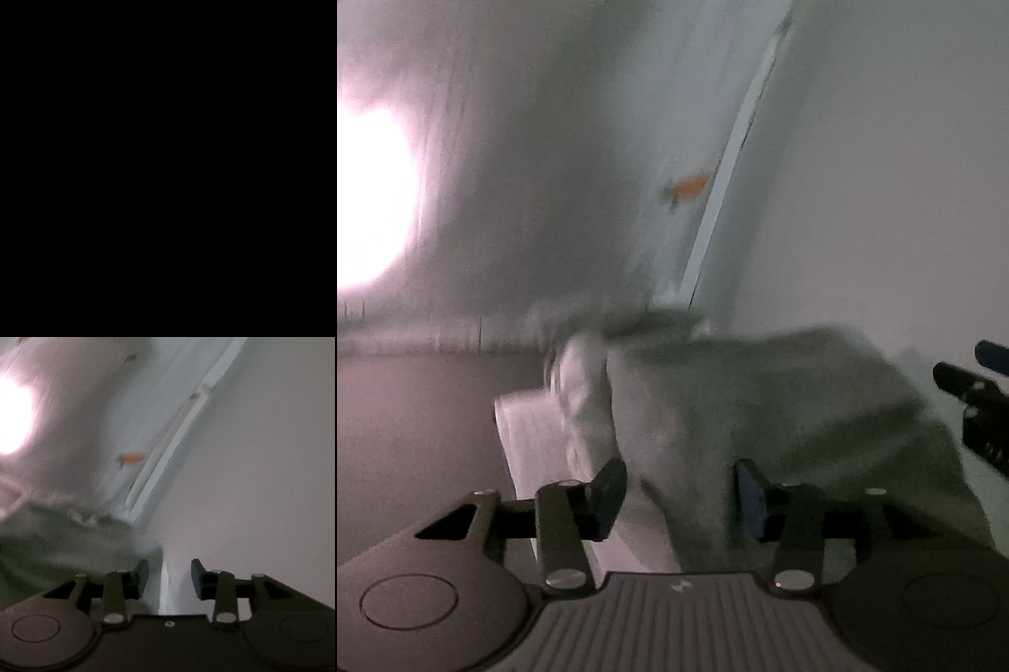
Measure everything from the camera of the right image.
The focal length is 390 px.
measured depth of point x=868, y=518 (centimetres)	7.2
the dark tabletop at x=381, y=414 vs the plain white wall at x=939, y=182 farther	dark tabletop
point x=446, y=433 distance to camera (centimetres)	30.1
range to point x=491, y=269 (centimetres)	39.1
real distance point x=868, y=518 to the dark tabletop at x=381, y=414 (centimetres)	39.6
